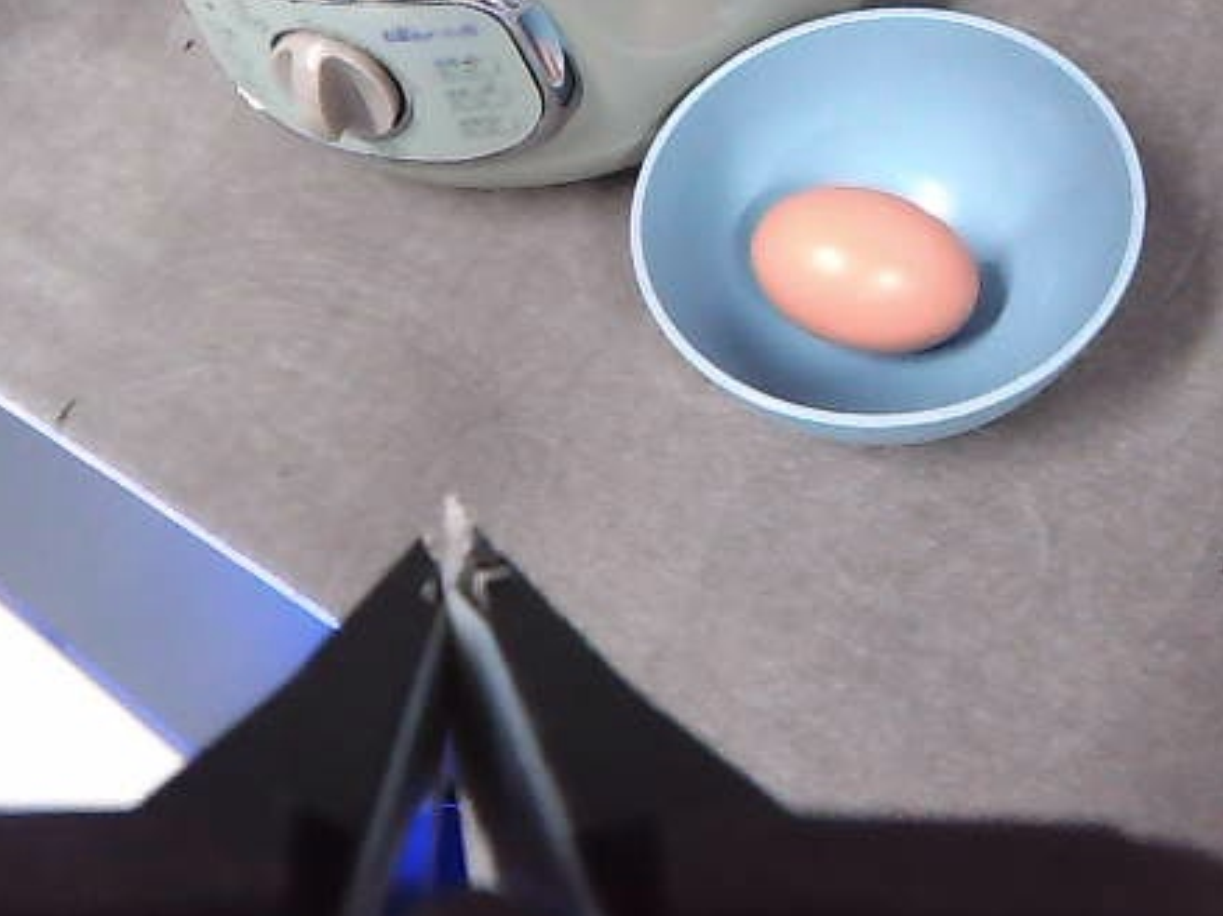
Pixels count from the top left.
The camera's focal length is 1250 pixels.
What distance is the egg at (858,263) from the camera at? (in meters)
0.328 meters.
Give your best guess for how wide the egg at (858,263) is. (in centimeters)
4.1 centimeters.
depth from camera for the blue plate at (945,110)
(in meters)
0.346 meters.
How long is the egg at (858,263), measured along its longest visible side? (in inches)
2.3 inches.
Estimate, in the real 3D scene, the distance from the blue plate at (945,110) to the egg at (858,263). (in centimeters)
5.5 centimeters.
